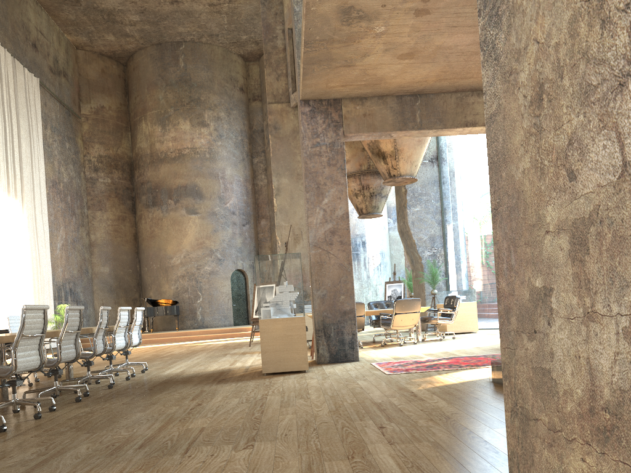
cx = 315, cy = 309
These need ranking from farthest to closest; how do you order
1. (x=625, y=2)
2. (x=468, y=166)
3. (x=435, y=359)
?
1. (x=468, y=166)
2. (x=435, y=359)
3. (x=625, y=2)

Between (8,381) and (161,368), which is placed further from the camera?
(161,368)

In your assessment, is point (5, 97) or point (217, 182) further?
point (217, 182)

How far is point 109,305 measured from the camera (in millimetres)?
21466

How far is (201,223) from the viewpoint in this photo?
21.2m

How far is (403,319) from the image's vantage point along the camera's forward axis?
10137 millimetres

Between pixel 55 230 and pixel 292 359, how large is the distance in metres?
14.3

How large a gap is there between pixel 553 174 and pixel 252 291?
21587 mm

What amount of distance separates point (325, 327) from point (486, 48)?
6.67m

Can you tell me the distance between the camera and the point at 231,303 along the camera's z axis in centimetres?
2155

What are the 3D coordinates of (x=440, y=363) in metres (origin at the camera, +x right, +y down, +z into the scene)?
(1.59, 0.68, 6.85)

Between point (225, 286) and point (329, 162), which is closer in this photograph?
point (329, 162)

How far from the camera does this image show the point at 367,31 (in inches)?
237

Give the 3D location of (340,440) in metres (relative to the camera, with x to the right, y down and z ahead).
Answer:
(0.15, 0.80, 3.30)

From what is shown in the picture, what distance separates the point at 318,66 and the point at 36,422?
17.0ft

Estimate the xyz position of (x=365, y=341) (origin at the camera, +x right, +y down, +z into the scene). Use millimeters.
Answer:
(1128, 715, 12161)

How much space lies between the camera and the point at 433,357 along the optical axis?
775cm

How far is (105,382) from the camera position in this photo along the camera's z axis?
7.38m

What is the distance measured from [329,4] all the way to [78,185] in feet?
57.6

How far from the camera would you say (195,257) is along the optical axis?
21.1 meters

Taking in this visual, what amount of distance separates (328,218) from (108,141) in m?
17.1

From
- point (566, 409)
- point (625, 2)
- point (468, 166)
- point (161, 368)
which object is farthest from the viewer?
point (468, 166)

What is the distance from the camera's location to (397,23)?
5.90m
